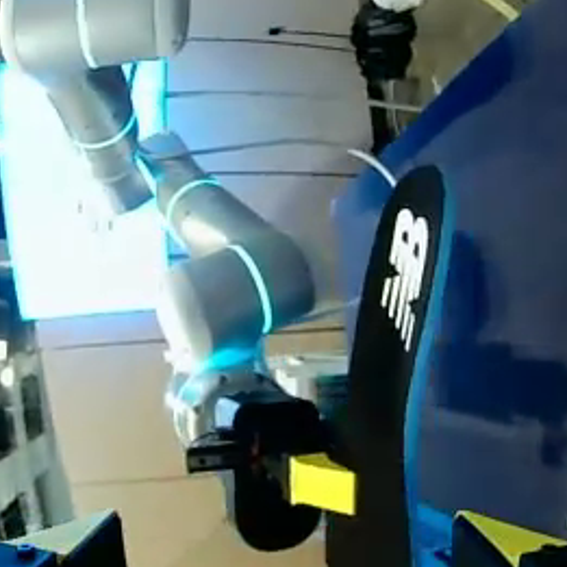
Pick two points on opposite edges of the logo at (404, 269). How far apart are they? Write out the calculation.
Physical span ~ 4.7 cm
Opposite edges: (395, 327), (414, 215)
Span in pixels = sqrt((414 - 395)**2 + (327 - 215)**2) = 114 px
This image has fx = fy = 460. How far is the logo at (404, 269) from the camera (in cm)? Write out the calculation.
Distance = focal length * physical span / span in pixels = 460 * 4.7 / 114 = 19.0 cm
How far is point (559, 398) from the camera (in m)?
0.44
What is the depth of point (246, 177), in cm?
215.9
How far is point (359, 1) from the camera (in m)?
2.14
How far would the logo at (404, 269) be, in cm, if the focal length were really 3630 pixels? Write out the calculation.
Distance = focal length * physical span / span in pixels = 3630 * 4.7 / 114 = 149.7 cm
